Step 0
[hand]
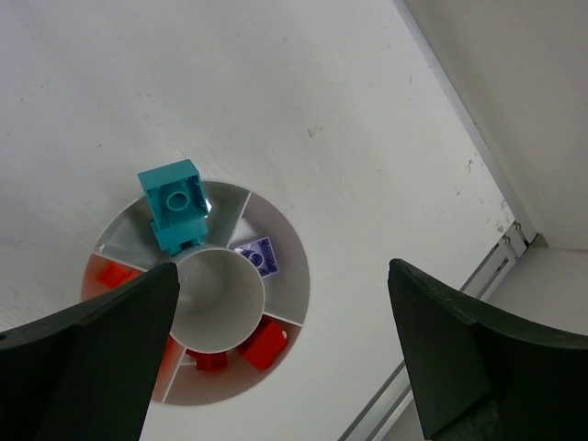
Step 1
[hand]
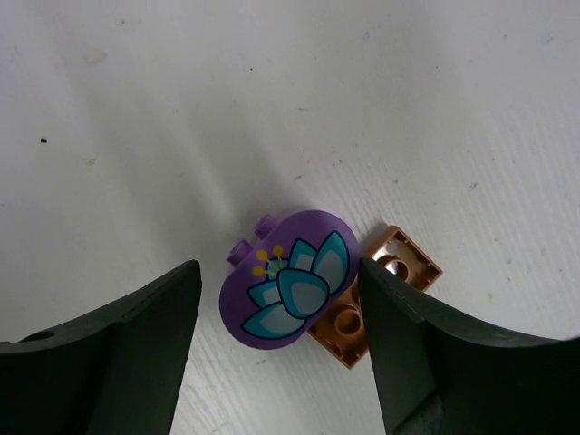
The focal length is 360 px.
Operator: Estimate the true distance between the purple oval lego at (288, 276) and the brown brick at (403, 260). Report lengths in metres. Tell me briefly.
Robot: approx 0.061 meters
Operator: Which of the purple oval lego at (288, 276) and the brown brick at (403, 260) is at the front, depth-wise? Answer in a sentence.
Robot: The nearer one is the purple oval lego.
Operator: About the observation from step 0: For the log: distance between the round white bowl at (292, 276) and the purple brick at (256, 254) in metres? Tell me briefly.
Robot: Approximately 0.036 meters.
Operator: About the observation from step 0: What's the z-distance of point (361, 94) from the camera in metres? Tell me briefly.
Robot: Close to 0.392 meters.
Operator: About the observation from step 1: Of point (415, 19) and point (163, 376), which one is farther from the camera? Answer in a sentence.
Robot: My answer is point (415, 19).
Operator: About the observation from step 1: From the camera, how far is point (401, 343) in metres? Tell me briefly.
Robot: 0.088 meters from the camera.
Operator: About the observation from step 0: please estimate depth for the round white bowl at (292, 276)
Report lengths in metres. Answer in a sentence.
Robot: That's 0.280 meters.
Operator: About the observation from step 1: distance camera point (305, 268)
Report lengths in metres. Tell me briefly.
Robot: Around 0.140 meters.
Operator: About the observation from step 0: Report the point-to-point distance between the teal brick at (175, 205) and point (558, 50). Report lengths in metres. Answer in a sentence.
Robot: That's roughly 0.395 meters.
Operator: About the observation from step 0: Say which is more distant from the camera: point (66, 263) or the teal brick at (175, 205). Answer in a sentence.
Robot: It's point (66, 263).
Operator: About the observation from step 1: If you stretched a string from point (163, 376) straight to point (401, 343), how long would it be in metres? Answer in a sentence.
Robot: I get 0.068 meters.
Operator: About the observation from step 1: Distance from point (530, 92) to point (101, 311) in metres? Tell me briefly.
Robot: Roughly 0.204 meters.
